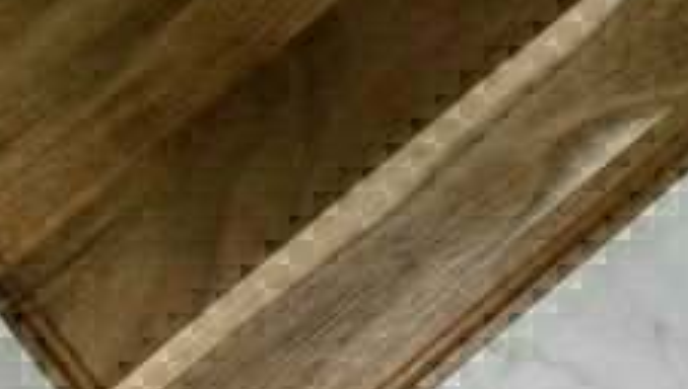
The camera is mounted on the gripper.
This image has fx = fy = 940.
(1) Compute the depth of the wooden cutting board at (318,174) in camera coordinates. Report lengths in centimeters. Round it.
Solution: The wooden cutting board at (318,174) sits about 43 centimeters away.
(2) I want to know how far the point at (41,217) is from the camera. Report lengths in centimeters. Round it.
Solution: It's 43 centimeters away.
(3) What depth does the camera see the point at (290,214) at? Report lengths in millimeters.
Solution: The camera is 428 millimeters from the point at (290,214).
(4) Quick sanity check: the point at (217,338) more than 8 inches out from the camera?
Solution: yes
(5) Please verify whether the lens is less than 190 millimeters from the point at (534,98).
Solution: no
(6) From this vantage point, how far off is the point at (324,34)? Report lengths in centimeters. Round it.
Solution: Approximately 44 centimeters.
